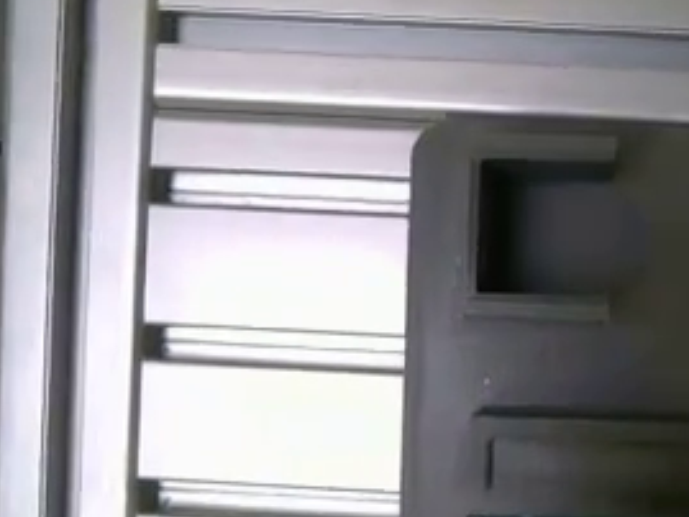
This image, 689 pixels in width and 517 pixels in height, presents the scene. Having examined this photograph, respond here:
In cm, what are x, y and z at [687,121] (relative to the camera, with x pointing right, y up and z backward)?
(8.5, 3.4, -24.4)

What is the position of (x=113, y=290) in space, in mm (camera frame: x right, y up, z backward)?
(-57, -9, -271)

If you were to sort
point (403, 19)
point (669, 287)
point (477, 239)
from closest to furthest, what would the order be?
point (477, 239) → point (669, 287) → point (403, 19)

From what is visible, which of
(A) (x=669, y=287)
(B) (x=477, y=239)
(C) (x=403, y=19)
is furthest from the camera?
(C) (x=403, y=19)

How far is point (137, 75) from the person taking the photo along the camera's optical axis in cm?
27.2

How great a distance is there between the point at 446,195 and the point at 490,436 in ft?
0.195

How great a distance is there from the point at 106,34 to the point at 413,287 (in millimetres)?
101

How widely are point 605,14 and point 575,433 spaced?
0.343ft

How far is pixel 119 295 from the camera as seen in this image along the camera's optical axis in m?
0.270

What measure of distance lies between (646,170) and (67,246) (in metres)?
0.148

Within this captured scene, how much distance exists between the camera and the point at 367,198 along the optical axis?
26.0 cm

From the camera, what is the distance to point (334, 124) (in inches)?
10.33

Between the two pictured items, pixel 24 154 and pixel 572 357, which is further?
pixel 24 154

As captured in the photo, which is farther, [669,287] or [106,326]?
[106,326]

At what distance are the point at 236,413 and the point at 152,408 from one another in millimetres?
22

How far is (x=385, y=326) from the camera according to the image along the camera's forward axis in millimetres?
257

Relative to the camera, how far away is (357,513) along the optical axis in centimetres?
25.7

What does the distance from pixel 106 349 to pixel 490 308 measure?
110 mm

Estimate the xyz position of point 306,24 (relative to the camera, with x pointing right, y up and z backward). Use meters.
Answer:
(-0.009, 0.059, -0.266)

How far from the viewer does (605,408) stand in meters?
0.239

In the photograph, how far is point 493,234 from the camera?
9.27 inches

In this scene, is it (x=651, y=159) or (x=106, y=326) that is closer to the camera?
(x=651, y=159)

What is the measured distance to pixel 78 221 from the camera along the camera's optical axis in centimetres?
27.7
